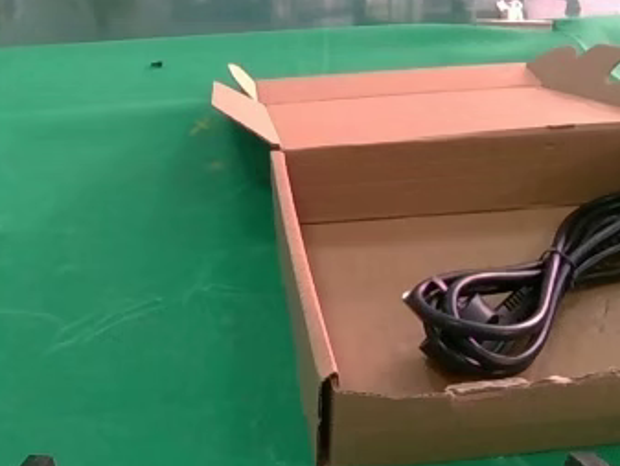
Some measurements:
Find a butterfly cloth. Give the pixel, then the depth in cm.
I don't see a butterfly cloth.
